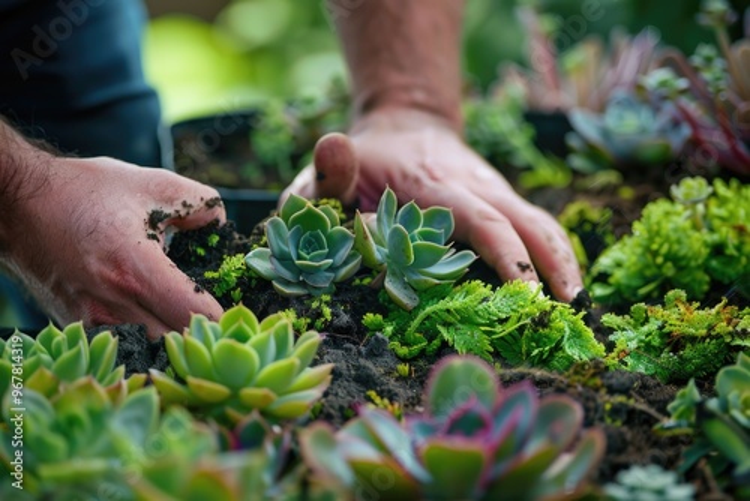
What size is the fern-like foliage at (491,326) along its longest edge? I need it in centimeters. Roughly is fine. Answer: Best guess, 13cm.
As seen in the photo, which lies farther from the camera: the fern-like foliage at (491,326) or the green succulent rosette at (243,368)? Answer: The more distant is the fern-like foliage.
